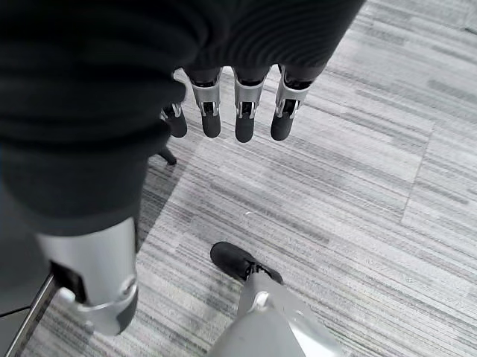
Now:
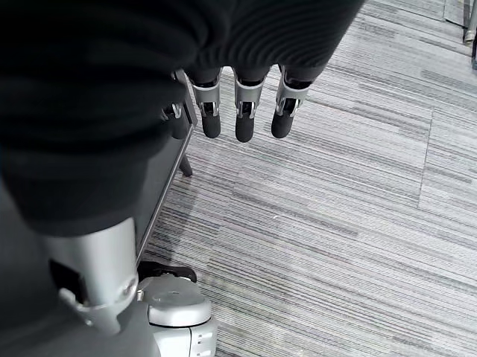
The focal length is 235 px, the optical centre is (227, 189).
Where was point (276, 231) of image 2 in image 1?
[246, 227]
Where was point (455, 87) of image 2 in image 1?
[465, 100]
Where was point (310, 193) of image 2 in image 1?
[286, 194]
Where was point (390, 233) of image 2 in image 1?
[364, 245]
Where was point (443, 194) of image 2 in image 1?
[431, 212]
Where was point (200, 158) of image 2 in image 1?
[186, 149]
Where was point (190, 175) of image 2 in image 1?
[174, 163]
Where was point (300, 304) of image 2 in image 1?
hidden
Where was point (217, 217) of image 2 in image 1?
[192, 206]
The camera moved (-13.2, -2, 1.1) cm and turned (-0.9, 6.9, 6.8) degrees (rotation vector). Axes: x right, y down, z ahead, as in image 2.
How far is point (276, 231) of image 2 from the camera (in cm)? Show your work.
Match in image 1: (246, 227)
Lens distortion: small
Without the rotation = (246, 227) rotated by (0.9, -6.9, -6.8) degrees = (222, 222)
Disparity in x = 222 - 276 = -54 px
Pixels from centre = 222 - 227 = -5 px
Depth = (focal length × move right - pixels from centre × move ahead) / disparity = (235 × (-13.2) - (-5) × 1.1) / (-54) = (-3102 - (-5.5)) / (-54) = -3096.5 / (-54) = 57.3 cm
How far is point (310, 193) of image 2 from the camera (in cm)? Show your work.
Match in image 1: (286, 194)
Lens distortion: small
Without the rotation = (286, 194) rotated by (0.9, -6.9, -6.8) degrees = (257, 185)
Disparity in x = 257 - 310 = -53 px
Pixels from centre = 257 - 227 = 30 px
Depth = (focal length × move right - pixels from centre × move ahead) / disparity = (235 × (-13.2) - 30 × 1.1) / (-53) = (-3102 - 33) / (-53) = -3135 / (-53) = 59.2 cm
